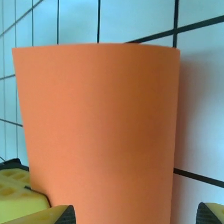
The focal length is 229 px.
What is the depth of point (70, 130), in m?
0.121
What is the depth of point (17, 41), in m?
0.447
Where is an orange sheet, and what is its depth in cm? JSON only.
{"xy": [99, 153], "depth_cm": 12.1}
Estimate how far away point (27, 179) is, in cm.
17.4
